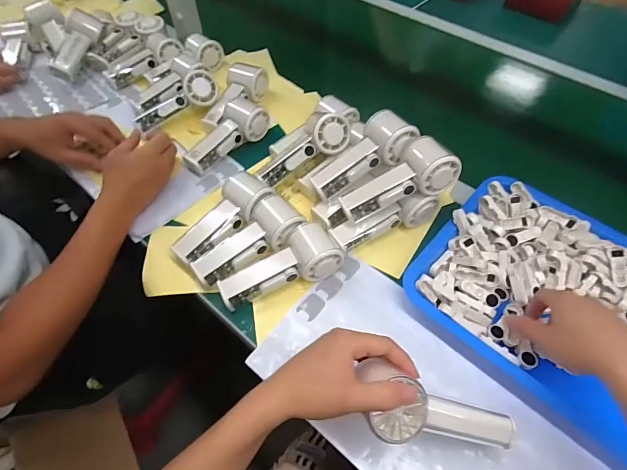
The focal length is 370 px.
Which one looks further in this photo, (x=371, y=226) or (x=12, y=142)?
(x=12, y=142)

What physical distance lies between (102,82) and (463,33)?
0.792m

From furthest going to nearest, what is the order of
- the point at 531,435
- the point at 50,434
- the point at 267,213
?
the point at 50,434 > the point at 267,213 > the point at 531,435

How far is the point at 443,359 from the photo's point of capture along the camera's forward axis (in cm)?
42.4

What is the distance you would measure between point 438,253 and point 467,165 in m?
0.449

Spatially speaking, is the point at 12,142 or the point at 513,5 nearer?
the point at 12,142

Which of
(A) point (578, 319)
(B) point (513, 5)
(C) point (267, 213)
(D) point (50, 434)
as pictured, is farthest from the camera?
(B) point (513, 5)

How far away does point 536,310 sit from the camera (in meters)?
0.413

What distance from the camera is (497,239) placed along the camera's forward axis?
482 millimetres

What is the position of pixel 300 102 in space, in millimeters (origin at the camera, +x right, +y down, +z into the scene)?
(-25, -253, 708)

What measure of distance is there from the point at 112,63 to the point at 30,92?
0.551 ft

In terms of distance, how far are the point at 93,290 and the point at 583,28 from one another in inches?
44.71

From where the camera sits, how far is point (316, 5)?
1.052 meters

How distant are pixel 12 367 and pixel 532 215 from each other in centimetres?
64.6

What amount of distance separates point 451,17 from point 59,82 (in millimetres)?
960

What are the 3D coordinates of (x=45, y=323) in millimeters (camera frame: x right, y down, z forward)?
(-299, 99, 416)

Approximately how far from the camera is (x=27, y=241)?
57.7cm

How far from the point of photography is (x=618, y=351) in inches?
12.20

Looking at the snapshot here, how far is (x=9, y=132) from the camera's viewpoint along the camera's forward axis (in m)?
0.557

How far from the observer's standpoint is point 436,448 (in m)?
0.371

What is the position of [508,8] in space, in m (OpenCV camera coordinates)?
(0.499, -0.581, 0.954)

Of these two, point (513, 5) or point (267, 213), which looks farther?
point (513, 5)

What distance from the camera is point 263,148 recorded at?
25.06 inches
